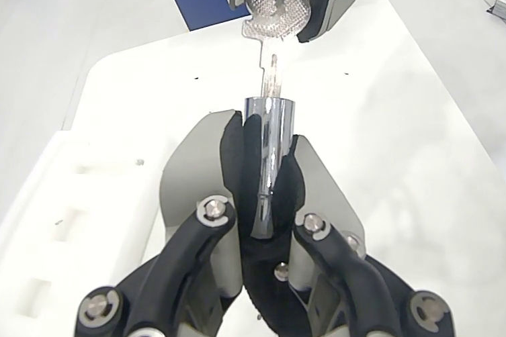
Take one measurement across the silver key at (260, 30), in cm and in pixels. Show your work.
Real span ≈ 1.9 cm
Edges: (242, 28), (294, 36)
Apparent span = √((294 − 242)² + (36 − 28)²) = 53 px
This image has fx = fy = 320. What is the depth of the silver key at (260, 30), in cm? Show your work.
Depth = focal length × real span / apparent span = 320 × 1.9 / 53 = 11.5 cm
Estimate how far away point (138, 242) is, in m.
0.384
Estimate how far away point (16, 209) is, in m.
0.436
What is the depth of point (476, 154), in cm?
37.5
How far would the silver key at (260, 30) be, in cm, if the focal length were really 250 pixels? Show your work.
Depth = focal length × real span / apparent span = 250 × 1.9 / 53 = 9.0 cm
